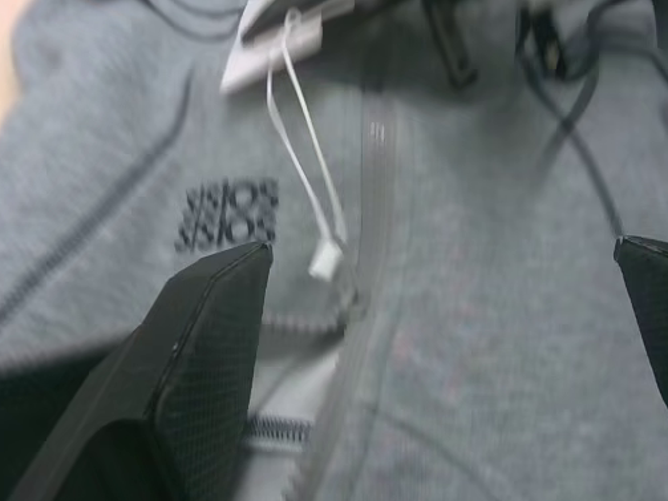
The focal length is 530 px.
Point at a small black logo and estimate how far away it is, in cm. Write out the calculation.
Pixel: (227, 214)
Edge pixels: (181, 215), (275, 215)
Size in the image = 275 - 181 = 94 px
True size ~ 3.4 cm
Distance from the camera = focal length * true size / size in the image = 530 * 3.4 / 94 = 19.2 cm
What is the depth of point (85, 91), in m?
0.228
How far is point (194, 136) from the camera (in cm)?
20.9
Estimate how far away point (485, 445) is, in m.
0.152
